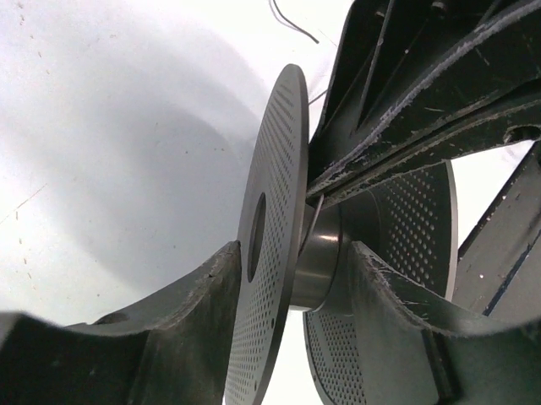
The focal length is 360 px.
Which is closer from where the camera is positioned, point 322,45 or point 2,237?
point 2,237

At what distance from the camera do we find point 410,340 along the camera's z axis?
66mm

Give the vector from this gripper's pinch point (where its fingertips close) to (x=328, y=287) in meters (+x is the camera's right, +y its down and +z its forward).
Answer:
(0.020, 0.025, 0.037)

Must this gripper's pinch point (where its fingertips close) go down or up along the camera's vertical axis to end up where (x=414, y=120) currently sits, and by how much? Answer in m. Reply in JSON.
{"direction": "up", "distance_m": 0.043}

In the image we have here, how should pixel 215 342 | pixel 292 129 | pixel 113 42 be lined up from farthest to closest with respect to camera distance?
pixel 113 42 > pixel 292 129 > pixel 215 342

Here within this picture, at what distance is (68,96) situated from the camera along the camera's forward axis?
30.3 centimetres

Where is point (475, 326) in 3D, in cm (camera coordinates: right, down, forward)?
(3.5, 2.1, 6.0)

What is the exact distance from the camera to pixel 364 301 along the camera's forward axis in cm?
10.9

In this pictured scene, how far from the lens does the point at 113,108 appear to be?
1.013 feet

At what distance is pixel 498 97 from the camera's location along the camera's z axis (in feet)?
0.29

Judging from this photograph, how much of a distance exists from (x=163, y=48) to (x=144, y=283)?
0.20 m

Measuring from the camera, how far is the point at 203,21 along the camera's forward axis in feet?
1.09

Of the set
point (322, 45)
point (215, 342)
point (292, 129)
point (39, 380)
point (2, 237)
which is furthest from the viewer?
point (322, 45)

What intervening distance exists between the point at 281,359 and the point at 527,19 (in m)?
0.30

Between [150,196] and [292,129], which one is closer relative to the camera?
[292,129]

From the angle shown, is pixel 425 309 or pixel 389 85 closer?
pixel 425 309

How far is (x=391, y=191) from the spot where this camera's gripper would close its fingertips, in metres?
0.07

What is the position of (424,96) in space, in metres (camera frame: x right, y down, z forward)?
(0.041, -0.029, 0.095)

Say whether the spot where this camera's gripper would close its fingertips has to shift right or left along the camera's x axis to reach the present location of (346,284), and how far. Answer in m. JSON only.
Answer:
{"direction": "right", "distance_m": 0.029}

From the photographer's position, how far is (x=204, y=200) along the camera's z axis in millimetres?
315

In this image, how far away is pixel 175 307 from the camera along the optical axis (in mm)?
82

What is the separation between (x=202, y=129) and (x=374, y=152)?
0.23 metres

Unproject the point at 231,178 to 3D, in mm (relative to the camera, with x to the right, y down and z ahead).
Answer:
(-34, -21, 321)

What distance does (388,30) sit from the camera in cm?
11.4

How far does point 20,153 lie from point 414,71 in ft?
0.98

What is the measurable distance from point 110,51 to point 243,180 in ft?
0.51

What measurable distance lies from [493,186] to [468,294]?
0.12 m
